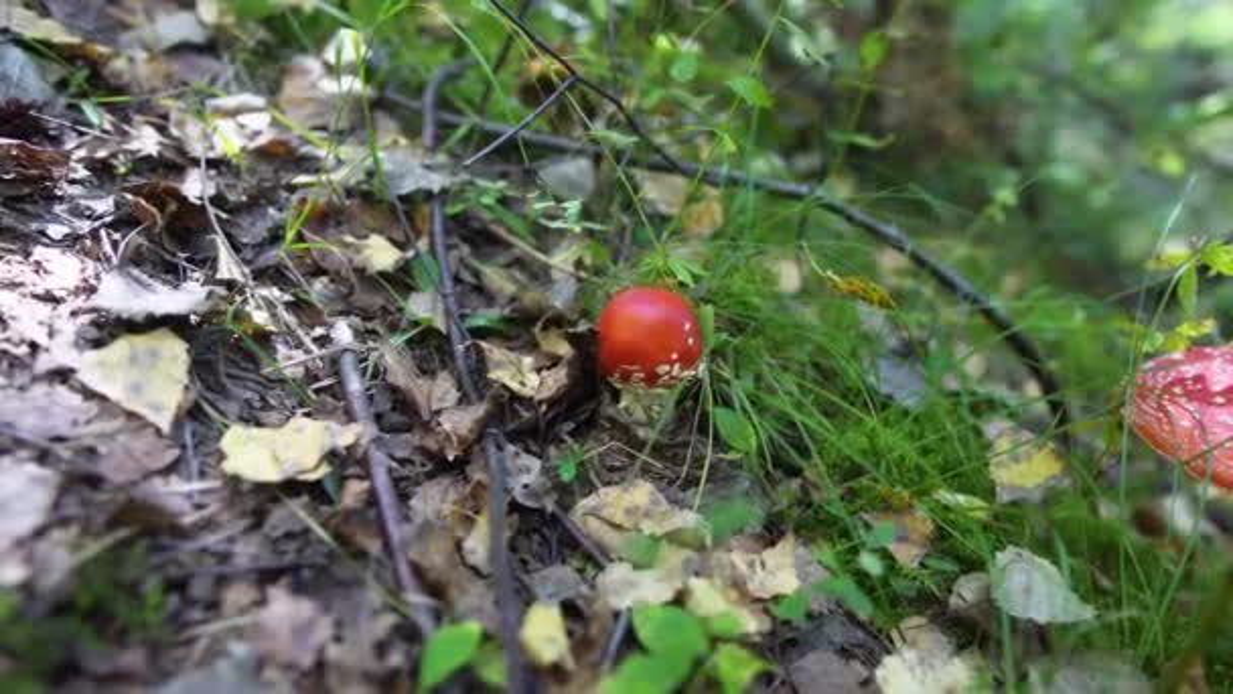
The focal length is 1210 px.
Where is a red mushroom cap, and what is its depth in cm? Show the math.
Location: (647, 337)
Opposite edges: (597, 329), (700, 343)
Apparent span = √((700 − 597)² + (343 − 329)²) = 104 px
Physical span ≈ 5.3 cm
Depth = focal length × physical span / apparent span = 1210 × 5.3 / 104 = 61.7 cm
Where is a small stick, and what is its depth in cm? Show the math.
Location: (380, 479)
Opposite edges: (339, 321), (424, 634)
Apparent span = √((424 − 339)² + (634 − 321)²) = 324 px
Physical span ≈ 14.4 cm
Depth = focal length × physical span / apparent span = 1210 × 14.4 / 324 = 53.8 cm
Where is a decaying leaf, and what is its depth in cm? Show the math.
Location: (284, 449)
Opposite edges: (224, 457), (357, 439)
Apparent span = √((357 − 224)² + (457 − 439)²) = 134 px
Physical span ≈ 6.0 cm
Depth = focal length × physical span / apparent span = 1210 × 6.0 / 134 = 54.2 cm
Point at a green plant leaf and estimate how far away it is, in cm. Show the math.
Location: (670, 632)
Opposite edges: (633, 615), (706, 648)
Apparent span = √((706 − 633)² + (648 − 615)²) = 80 px
Physical span ≈ 3.3 cm
Depth = focal length × physical span / apparent span = 1210 × 3.3 / 80 = 49.9 cm
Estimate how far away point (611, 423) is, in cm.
66.0
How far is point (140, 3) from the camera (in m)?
0.843
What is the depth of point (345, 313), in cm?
65.8
